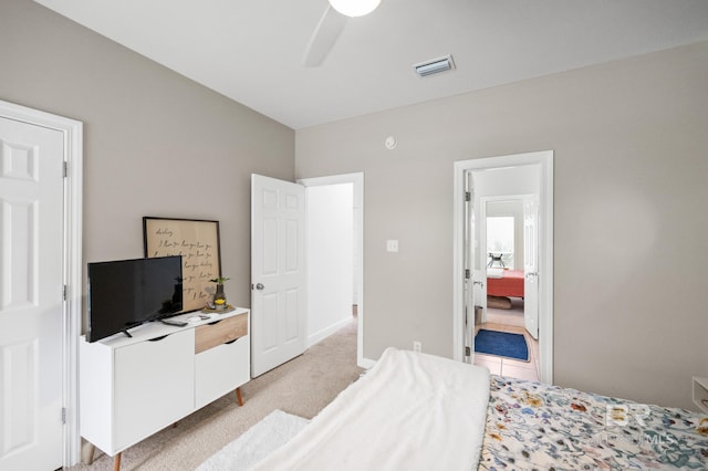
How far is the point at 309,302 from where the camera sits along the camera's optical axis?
394 centimetres

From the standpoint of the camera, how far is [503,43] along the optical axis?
2.07 meters

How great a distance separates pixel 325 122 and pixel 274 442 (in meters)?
3.04

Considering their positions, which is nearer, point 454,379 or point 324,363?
point 454,379

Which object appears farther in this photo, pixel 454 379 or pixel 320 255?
pixel 320 255

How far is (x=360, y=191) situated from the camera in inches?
129

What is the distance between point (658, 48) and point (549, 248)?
60.1 inches

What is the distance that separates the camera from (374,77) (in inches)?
99.2

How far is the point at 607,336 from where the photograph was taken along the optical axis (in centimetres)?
228

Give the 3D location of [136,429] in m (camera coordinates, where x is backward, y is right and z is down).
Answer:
(-1.81, -1.28, 1.14)

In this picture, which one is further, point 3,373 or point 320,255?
point 320,255

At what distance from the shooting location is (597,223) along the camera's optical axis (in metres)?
2.30

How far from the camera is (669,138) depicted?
6.96 feet

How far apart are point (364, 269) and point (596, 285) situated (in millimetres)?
1962

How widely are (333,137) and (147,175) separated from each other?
6.14ft

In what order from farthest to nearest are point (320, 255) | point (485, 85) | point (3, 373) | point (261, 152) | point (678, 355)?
point (320, 255)
point (261, 152)
point (485, 85)
point (678, 355)
point (3, 373)

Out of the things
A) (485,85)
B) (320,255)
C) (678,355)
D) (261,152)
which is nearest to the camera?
(678,355)

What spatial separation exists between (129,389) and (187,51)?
223cm

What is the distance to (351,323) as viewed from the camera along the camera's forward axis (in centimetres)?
486

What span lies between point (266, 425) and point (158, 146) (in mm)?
2222

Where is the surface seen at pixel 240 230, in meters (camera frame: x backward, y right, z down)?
(-3.05, -1.13, -0.05)

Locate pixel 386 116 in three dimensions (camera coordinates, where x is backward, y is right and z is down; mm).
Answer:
(-3145, 334, -1218)

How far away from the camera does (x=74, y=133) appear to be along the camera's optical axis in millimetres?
1878
